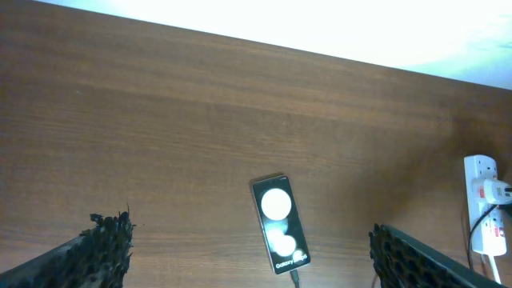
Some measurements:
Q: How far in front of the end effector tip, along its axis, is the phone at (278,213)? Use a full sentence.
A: The approach-axis offset between the TCP and the phone at (278,213) is 29.9 cm.
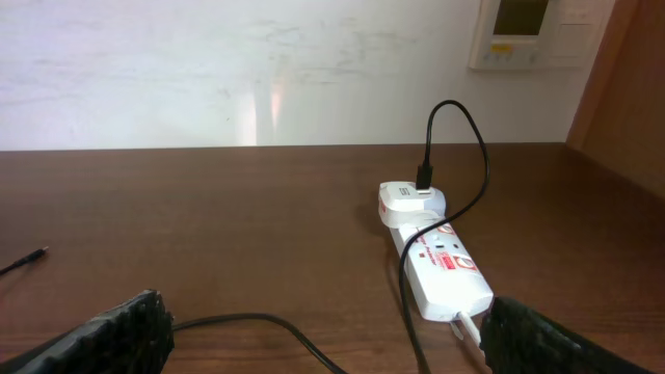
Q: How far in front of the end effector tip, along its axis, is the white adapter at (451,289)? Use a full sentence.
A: The approach-axis offset between the TCP and the white adapter at (451,289) is 15.9 cm.
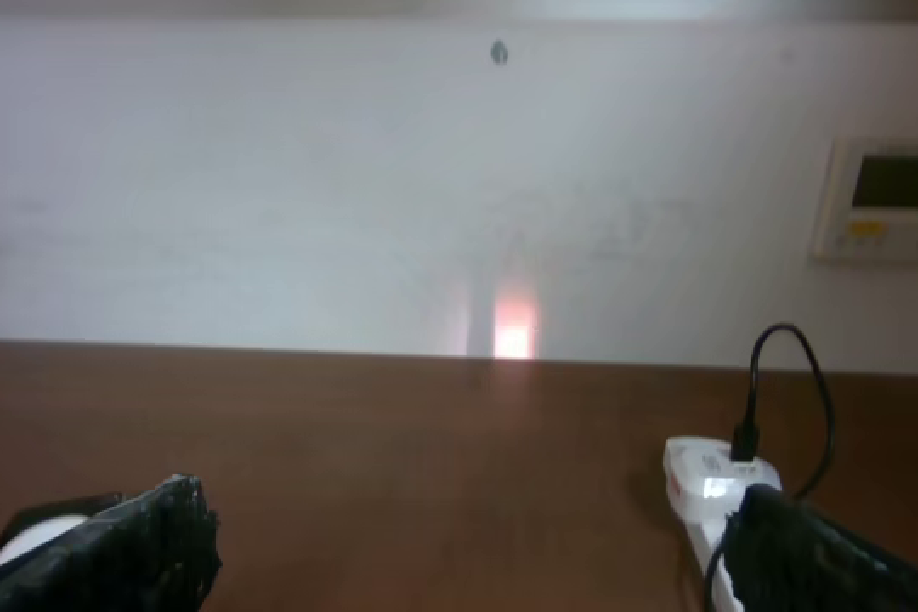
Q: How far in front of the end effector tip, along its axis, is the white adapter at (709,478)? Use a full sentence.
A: The approach-axis offset between the TCP and the white adapter at (709,478) is 21.6 cm.
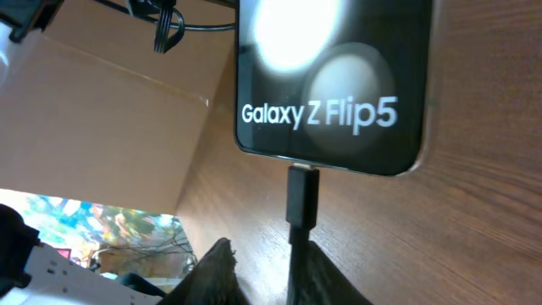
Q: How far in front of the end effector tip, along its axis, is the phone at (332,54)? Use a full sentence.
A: The approach-axis offset between the TCP and the phone at (332,54) is 0.5 cm.
